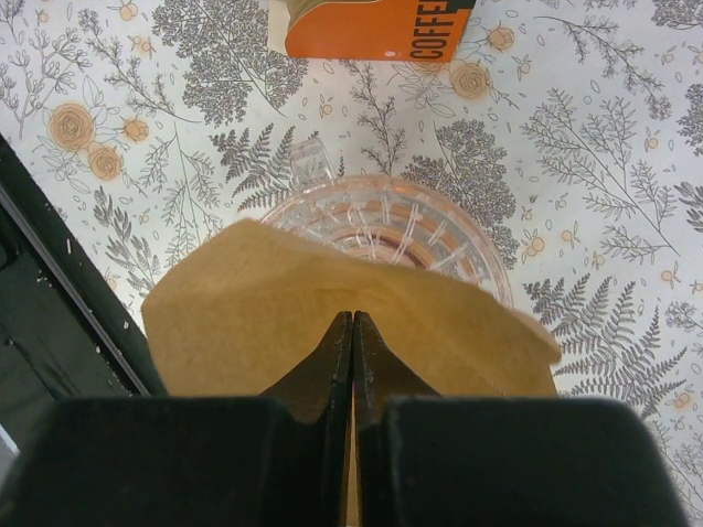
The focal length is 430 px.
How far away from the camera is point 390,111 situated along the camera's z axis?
0.35m

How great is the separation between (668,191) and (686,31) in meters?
0.12

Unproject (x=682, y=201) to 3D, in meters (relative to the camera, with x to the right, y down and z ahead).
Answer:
(0.265, -0.050, 0.340)

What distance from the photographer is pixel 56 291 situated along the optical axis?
1.254ft

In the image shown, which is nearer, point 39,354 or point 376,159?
point 376,159

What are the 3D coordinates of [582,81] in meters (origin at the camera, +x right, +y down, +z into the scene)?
(0.181, -0.143, 0.335)

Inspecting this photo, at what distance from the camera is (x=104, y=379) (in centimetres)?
38.7

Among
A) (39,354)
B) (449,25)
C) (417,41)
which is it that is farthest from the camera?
(39,354)

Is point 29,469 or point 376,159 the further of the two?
point 376,159

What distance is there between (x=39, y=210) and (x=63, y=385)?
15.8 cm

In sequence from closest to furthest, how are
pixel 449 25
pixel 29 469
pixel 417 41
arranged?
pixel 29 469, pixel 449 25, pixel 417 41

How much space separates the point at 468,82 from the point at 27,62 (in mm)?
365

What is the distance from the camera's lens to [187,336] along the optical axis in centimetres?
13.4

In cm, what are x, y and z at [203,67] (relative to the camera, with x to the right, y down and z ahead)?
(-12.1, -16.0, 35.3)

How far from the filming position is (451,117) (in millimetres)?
345

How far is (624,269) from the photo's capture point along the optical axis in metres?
0.35

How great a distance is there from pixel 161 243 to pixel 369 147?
19.4 centimetres

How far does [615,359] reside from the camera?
0.36 m

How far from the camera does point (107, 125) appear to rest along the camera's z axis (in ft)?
1.19

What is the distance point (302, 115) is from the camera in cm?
35.2

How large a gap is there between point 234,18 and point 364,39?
0.12 metres

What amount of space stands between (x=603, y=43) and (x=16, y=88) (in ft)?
1.57

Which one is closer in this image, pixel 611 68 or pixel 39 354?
pixel 611 68
